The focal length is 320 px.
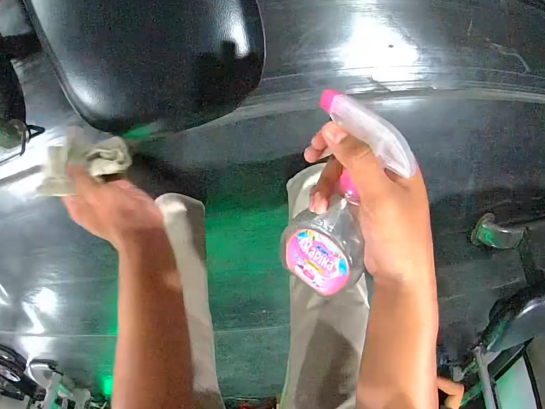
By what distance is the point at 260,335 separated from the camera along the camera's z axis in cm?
142.9

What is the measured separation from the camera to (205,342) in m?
0.574

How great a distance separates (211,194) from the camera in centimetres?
92.3

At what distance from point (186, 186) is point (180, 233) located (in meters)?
0.198

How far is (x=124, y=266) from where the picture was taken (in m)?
0.303

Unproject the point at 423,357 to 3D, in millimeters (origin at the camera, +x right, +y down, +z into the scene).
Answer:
(150, 133, 250)

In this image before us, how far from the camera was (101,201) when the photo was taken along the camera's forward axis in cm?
30.7

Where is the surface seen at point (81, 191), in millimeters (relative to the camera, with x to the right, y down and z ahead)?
(-210, -19, 310)

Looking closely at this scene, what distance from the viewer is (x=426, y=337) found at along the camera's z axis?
24.3cm

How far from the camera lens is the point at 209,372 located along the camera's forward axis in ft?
1.749

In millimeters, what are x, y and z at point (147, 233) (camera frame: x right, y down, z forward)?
(-131, 29, 314)

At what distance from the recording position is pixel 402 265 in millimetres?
216

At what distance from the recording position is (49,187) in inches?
12.42
